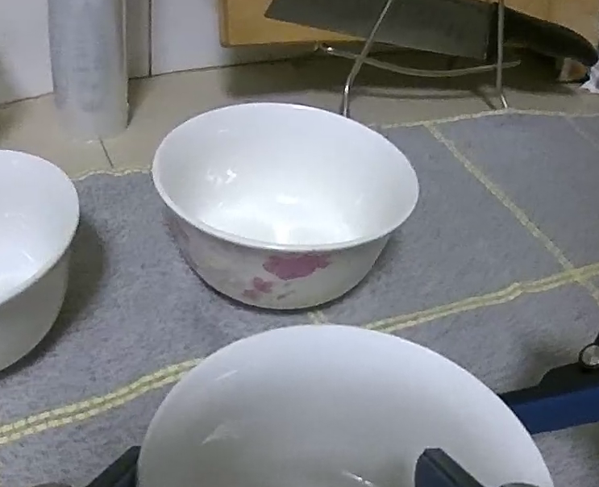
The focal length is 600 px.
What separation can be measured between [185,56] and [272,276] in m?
0.27

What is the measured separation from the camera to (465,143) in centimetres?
40.1

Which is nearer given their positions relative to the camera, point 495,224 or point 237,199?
point 237,199

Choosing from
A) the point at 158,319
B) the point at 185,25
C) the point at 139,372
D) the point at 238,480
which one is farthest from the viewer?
the point at 185,25

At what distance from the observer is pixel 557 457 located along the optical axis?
0.699 feet

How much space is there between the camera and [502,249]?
313mm

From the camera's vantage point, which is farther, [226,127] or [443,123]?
[443,123]

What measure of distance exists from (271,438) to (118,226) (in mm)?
152

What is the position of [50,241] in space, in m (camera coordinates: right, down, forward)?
(-0.102, -0.003, 0.232)

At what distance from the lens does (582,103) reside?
50.9 centimetres

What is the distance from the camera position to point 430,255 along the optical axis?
0.977 feet

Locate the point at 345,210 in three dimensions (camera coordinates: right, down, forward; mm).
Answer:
(22, -16, 287)

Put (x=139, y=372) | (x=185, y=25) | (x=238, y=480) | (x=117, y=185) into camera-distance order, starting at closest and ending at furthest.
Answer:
(x=238, y=480)
(x=139, y=372)
(x=117, y=185)
(x=185, y=25)

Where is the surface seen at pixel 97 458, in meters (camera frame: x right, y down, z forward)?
(-0.070, 0.073, 0.189)

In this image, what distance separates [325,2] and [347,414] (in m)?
0.27

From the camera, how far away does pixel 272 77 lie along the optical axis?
447mm

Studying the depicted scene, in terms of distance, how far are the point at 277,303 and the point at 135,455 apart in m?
0.12

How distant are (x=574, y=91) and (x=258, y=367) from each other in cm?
49.1

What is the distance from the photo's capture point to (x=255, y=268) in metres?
0.22

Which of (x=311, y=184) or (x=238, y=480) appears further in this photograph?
(x=311, y=184)

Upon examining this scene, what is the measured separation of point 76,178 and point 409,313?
0.19m

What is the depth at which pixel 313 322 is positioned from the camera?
0.833 ft

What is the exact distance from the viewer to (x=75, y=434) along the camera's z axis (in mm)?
195
